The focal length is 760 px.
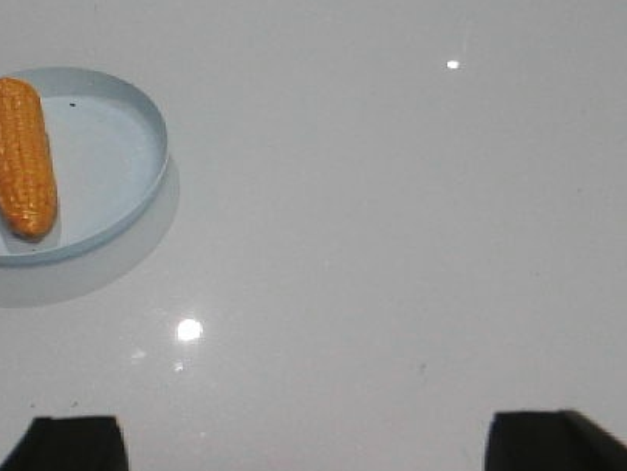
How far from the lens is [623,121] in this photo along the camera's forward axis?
22.74 inches

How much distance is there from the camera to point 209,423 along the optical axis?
416mm

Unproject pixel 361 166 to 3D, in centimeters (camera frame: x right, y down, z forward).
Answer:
(3.4, -4.9, 54.4)

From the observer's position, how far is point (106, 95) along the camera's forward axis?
0.58 metres

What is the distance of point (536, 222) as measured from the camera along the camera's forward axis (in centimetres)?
51.3

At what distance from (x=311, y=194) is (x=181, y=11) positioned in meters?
0.24

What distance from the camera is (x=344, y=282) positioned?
47.8cm

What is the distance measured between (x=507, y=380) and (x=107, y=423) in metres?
0.36

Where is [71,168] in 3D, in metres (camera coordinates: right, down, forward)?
(-0.171, -0.048, 0.537)

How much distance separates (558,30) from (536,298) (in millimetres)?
278

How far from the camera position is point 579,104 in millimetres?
589

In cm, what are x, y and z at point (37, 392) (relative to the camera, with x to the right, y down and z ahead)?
(-15.6, 8.9, 42.6)

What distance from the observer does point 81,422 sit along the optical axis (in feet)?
0.35

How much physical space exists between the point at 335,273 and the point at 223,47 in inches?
9.67

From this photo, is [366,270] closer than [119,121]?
Yes

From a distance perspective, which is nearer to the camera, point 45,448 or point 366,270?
point 45,448

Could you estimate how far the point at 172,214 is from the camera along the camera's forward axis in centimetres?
51.2

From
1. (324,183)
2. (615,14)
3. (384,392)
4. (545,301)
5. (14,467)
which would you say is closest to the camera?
(14,467)

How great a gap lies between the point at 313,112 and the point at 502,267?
0.19 meters

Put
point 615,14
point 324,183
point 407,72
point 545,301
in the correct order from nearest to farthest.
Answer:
point 545,301, point 324,183, point 407,72, point 615,14

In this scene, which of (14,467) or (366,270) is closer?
(14,467)

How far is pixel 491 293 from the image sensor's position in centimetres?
47.6

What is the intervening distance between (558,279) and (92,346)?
0.949 ft
